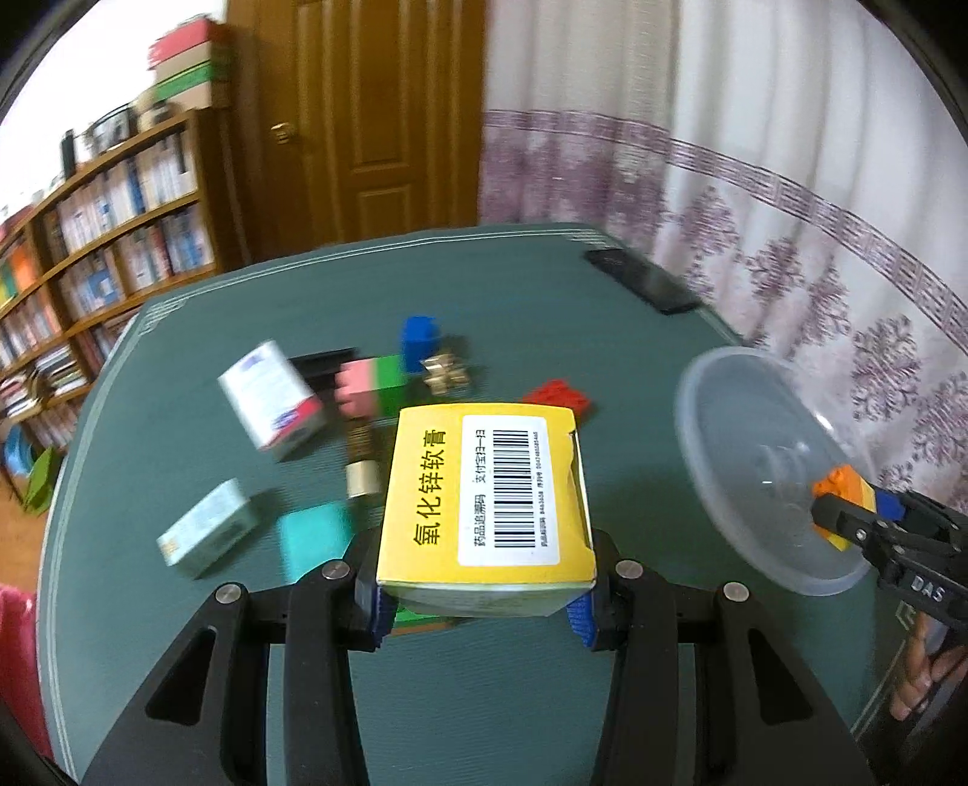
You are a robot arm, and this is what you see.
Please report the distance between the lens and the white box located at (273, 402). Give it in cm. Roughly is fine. About 22 centimeters
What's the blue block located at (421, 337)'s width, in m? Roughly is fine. About 0.03 meters
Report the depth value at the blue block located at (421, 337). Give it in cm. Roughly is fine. About 27 centimeters
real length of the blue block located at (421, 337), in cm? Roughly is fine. About 4 centimeters
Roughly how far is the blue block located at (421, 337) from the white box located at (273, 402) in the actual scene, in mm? About 118 millimeters
